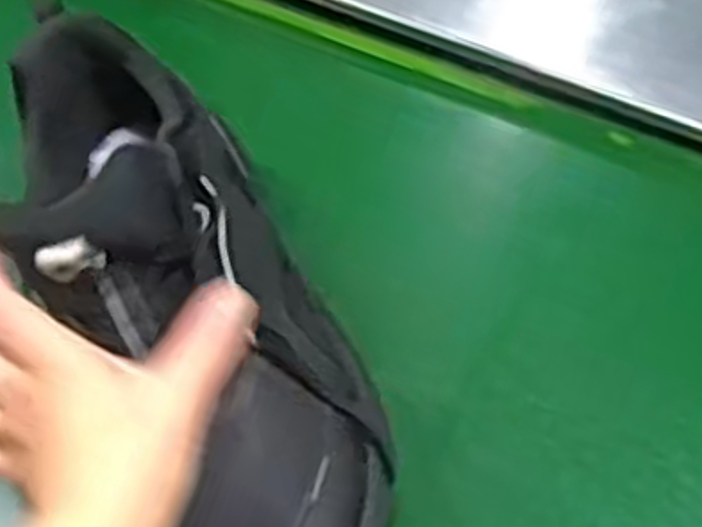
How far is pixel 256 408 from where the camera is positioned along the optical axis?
19.68 inches

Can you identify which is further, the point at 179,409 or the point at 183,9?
the point at 183,9

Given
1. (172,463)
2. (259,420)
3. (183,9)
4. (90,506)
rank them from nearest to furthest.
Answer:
(90,506) → (172,463) → (259,420) → (183,9)

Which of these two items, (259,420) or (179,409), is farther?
(259,420)

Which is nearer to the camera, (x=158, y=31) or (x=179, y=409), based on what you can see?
(x=179, y=409)

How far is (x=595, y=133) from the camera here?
0.694 m

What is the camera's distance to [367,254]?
84.4 centimetres

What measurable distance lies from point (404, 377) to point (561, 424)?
83 mm

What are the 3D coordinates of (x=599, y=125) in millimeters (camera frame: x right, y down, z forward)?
(145, -80, 693)

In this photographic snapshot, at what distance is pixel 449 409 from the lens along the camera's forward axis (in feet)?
1.931

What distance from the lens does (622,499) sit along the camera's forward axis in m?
0.566

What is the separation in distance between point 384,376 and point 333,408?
0.309 feet

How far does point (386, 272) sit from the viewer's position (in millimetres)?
831

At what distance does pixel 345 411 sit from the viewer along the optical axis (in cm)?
50.8

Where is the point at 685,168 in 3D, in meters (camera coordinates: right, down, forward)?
(0.189, -0.054, 0.672)

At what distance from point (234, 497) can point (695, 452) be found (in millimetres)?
240

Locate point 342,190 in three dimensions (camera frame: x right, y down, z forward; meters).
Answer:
(-0.007, -0.054, 0.868)

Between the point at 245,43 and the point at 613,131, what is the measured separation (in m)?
0.296

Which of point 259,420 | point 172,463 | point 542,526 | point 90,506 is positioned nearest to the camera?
point 90,506

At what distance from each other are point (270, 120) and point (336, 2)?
0.343 feet

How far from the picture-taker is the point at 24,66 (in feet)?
1.880

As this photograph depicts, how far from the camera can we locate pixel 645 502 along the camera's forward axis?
0.566m
